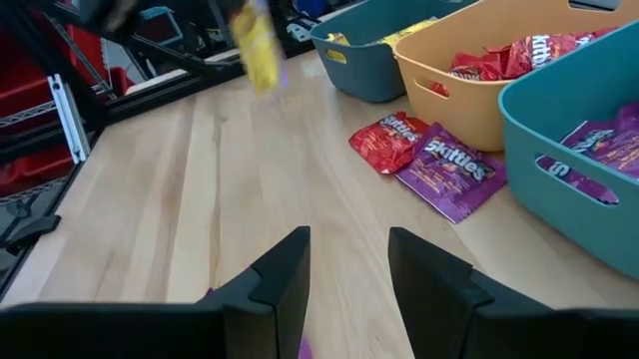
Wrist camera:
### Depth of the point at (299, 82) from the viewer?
Approximately 51.0 cm.

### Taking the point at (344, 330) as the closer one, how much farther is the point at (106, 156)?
The point at (106, 156) is 29.4 cm farther back.

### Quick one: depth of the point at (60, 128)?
The point at (60, 128) sits about 59.4 cm away.

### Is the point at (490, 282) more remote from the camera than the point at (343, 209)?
no

